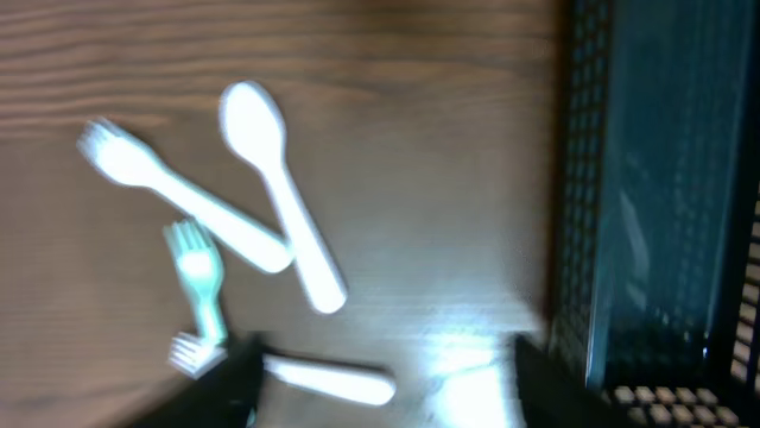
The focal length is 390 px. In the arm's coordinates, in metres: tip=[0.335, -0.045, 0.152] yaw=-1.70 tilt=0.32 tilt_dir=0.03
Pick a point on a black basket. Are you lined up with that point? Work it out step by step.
Black basket: pixel (656, 325)
Going straight down, the gripper lands at: (394, 232)
Offset right in the picture: about 0.171 m
Offset up in the picture: about -0.057 m
Picture right, in the arm's axes = (cos(yaw), sin(yaw)) = (cos(-1.70), sin(-1.70)) = (-0.129, -0.992)
Picture up, in the arm's axes = (-sin(yaw), cos(yaw)) = (0.992, -0.129)
Move = offset right * picture right + offset up * picture up = 0.171 * (-0.129, -0.992) + (-0.057) * (0.992, -0.129) = (-0.079, -0.162) m
Target = tip + move = (0.335, -0.045) + (-0.079, -0.162) = (0.256, -0.207) m
Length of the move = sqrt((-0.079)^2 + (-0.162)^2) = 0.180 m
Lined up (within 0.02 m)? 0.180 >= 0.02, so no
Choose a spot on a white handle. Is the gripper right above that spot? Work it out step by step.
White handle: pixel (362, 385)
Going straight down, the gripper lands at: (394, 232)
Offset right in the picture: about -0.021 m
Offset up in the picture: about -0.111 m
Picture right, in the arm's axes = (cos(yaw), sin(yaw)) = (cos(-1.70), sin(-1.70)) = (-0.129, -0.992)
Picture up, in the arm's axes = (-sin(yaw), cos(yaw)) = (0.992, -0.129)
Move = offset right * picture right + offset up * picture up = -0.021 * (-0.129, -0.992) + (-0.111) * (0.992, -0.129) = (-0.107, 0.035) m
Target = tip + move = (0.335, -0.045) + (-0.107, 0.035) = (0.228, -0.010) m
Length of the move = sqrt((-0.107)^2 + 0.035^2) = 0.113 m
Lined up (within 0.02 m)? 0.113 >= 0.02, so no
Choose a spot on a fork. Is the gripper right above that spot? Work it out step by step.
Fork: pixel (116, 153)
Going straight down, the gripper lands at: (394, 232)
Offset right in the picture: about -0.184 m
Offset up in the picture: about 0.051 m
Picture right, in the arm's axes = (cos(yaw), sin(yaw)) = (cos(-1.70), sin(-1.70)) = (-0.129, -0.992)
Picture up, in the arm's axes = (-sin(yaw), cos(yaw)) = (0.992, -0.129)
Move = offset right * picture right + offset up * picture up = -0.184 * (-0.129, -0.992) + 0.051 * (0.992, -0.129) = (0.074, 0.176) m
Target = tip + move = (0.335, -0.045) + (0.074, 0.176) = (0.409, 0.131) m
Length of the move = sqrt(0.074^2 + 0.176^2) = 0.191 m
Lined up (within 0.02 m)? 0.191 >= 0.02, so no
